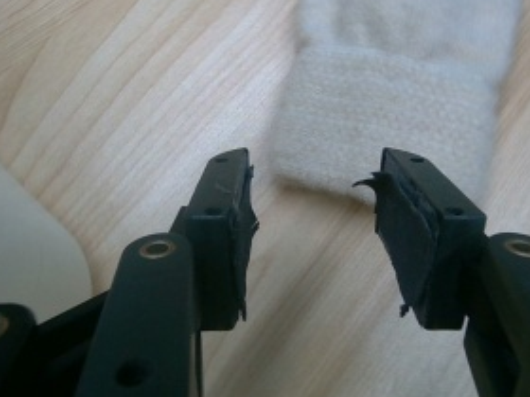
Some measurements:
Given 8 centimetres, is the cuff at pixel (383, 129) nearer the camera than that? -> no
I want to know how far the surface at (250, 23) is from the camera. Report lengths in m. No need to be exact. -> 0.18 metres
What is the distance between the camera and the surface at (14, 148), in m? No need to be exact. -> 0.16 metres
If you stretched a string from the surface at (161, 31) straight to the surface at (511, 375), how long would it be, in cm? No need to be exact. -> 17 centimetres
